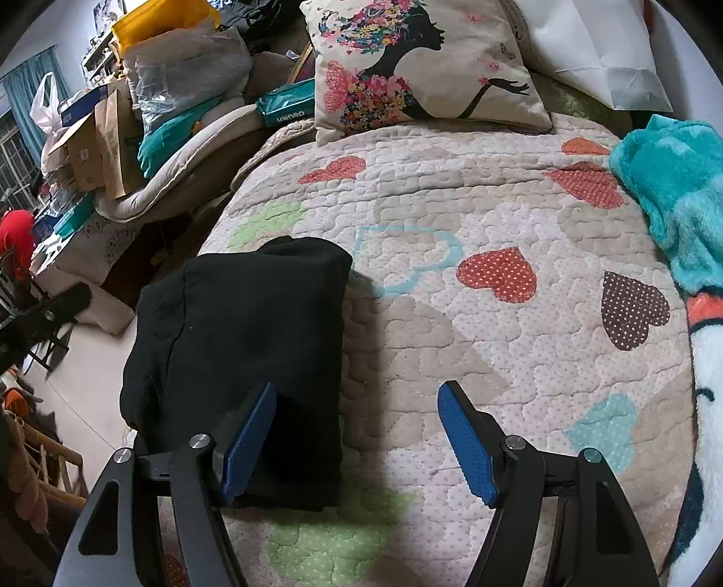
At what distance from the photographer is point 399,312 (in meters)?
0.20

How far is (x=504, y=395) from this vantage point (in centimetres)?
14.6

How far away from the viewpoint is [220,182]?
1.742 feet

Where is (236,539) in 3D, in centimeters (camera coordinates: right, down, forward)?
(-7.6, 14.9, 11.4)

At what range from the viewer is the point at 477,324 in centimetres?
18.1

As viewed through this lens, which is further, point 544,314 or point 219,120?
point 219,120

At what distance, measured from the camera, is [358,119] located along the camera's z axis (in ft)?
1.27

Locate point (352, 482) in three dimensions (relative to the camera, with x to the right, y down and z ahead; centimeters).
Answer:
(-0.4, 10.4, 13.4)

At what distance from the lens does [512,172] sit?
25.9cm

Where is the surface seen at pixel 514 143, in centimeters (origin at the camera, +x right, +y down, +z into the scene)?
(20.1, -20.0, 30.3)

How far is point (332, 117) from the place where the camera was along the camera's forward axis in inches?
15.66

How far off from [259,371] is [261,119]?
55.4 cm

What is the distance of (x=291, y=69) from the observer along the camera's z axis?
0.62 m

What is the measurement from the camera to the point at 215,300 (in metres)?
0.17

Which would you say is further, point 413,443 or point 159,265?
point 159,265

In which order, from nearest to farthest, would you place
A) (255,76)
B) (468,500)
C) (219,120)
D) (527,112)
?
(468,500) < (527,112) < (219,120) < (255,76)

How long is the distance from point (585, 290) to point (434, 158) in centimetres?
23.5

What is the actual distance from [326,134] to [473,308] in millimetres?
384

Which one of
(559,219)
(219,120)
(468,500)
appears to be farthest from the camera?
(219,120)

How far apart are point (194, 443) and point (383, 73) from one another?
0.45 m

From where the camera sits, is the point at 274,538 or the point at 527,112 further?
the point at 527,112

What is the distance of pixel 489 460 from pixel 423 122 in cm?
42.8

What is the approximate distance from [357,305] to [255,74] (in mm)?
815
